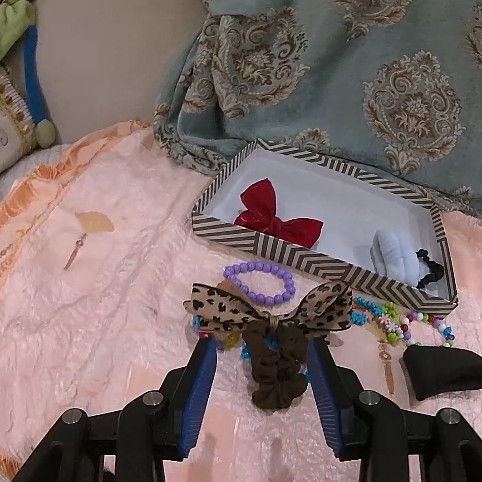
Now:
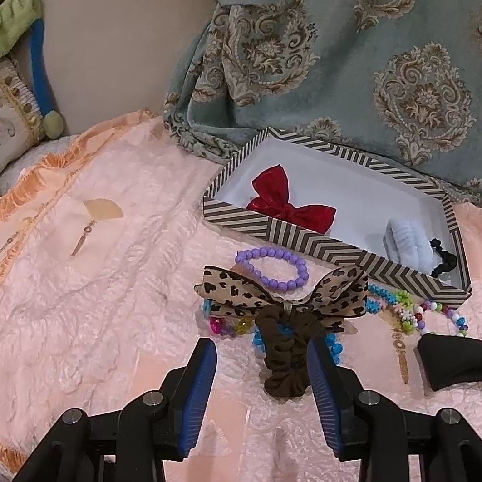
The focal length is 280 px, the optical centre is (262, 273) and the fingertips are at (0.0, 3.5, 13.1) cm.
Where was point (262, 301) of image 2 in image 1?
[249, 316]
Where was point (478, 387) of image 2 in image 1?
[464, 395]
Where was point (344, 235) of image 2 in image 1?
[331, 247]
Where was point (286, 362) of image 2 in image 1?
[272, 376]
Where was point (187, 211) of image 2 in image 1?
[176, 225]
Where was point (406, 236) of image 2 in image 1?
[393, 248]
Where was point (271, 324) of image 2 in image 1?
[258, 339]
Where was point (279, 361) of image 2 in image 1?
[265, 375]
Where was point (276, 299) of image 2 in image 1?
[263, 315]
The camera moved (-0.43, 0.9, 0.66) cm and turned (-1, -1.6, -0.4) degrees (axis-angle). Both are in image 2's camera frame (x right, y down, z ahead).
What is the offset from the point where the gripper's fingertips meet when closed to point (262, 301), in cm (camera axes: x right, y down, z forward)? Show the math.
In image 1: (249, 316)
Lens distortion: small
Corrected for the turn = (249, 316) rotated by (1, 1.6, 0.4) degrees = (257, 311)
Disparity in y = 311 - 301 = 10 px
Pixels from centre = 311 - 273 = 38 px
Depth = (focal length * move down - pixels from centre * move ahead) / disparity = (280 * 0.9 - 38 * 0.66) / 10 = (252 - 25.08) / 10 = 226.92 / 10 = 22.7 cm
Right of the camera = (x - centre x) * depth / focal length = (262 - 262) * 22.7 / 280 = 0.0 cm
Down from the camera = (y - centre y) * depth / focal length = (301 - 273) * 22.7 / 280 = 2.3 cm
From the fingertips = (right, down, depth) - fingertips = (0.0, 2.3, 22.7) - (0.0, 3.5, 13.1) = (0.0, -1.2, 9.6) cm
Would the fingertips close on that exact spot? no
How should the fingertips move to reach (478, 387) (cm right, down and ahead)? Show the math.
In image 1: (464, 395)
Lens distortion: too large to triangulate
Estimated depth ≈ 20.9 cm
Right of the camera ≈ 22.5 cm
Down from the camera ≈ 11.9 cm
From the fingertips = (right, down, depth) - fingertips = (22.5, 11.9, 20.9) - (0.0, 3.5, 13.1) = (22.5, 8.4, 7.8) cm
Would the fingertips close on that exact spot? no
